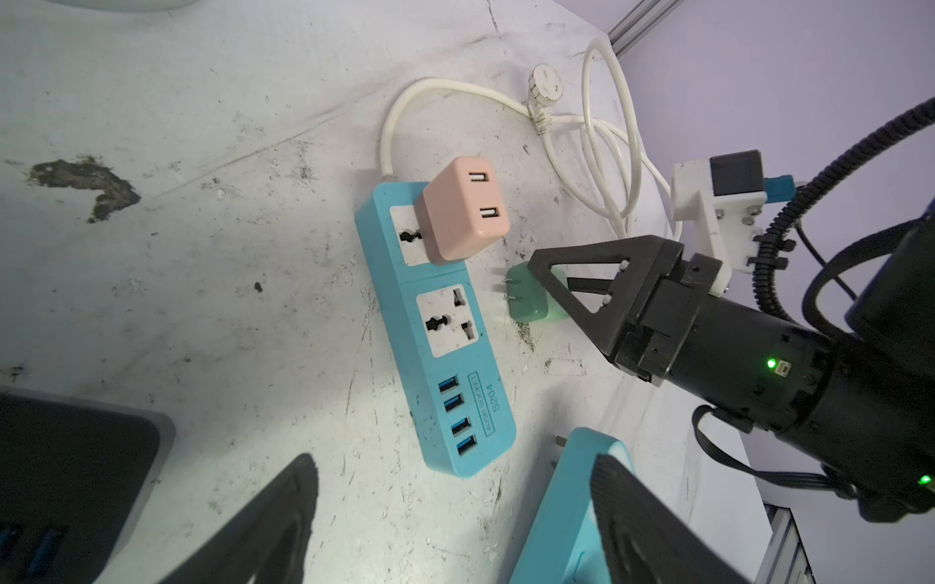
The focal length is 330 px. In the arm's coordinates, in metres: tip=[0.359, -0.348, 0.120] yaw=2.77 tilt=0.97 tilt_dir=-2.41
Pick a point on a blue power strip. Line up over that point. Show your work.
Blue power strip: at (453, 384)
Where the gripper would land: (351, 453)
Gap right in the image ≈ 0.045 m
Gap up in the image ≈ 0.033 m
Image right, in the arm's axes = (cos(yaw), sin(yaw)) = (cos(2.77), sin(2.77)) = (-0.932, 0.363)
Image up, in the arm's axes = (-sin(yaw), cos(yaw)) = (-0.363, -0.932)
Move = gap right · image right + gap up · image up = 0.045 · (-0.932, 0.363) + 0.033 · (-0.363, -0.932) = (-0.054, -0.014) m
New position = tip + move = (0.359, -0.348) + (-0.054, -0.014) = (0.305, -0.362) m
Length of the move = √((-0.054)² + (-0.014)²) = 0.056 m
Lined up before the move (within 0.02 m)? 0.056 ≥ 0.02, so no
